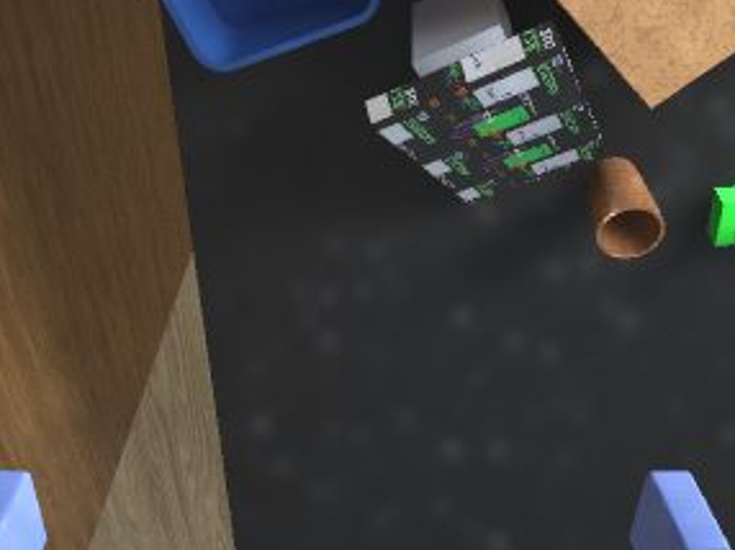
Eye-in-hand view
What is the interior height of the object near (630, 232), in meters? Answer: 0.061 m
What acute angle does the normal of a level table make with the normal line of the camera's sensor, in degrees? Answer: 42°
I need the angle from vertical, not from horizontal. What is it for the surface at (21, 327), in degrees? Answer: 0°
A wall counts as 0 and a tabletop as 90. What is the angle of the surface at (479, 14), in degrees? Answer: 0°
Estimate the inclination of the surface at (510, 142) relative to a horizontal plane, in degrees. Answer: 37°
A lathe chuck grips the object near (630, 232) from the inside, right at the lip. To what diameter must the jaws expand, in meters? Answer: 0.042 m
